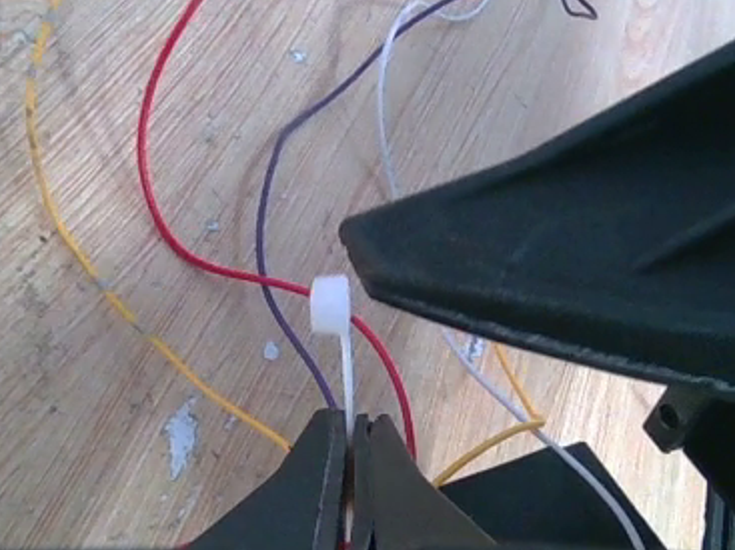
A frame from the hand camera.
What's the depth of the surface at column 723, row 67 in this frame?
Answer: Approximately 0.116 meters.
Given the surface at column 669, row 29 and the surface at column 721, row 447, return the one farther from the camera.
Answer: The surface at column 669, row 29 is deeper.
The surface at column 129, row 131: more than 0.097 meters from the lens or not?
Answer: yes
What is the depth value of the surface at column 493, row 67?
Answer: 0.318 meters.
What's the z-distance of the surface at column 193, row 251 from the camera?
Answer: Around 0.193 meters.
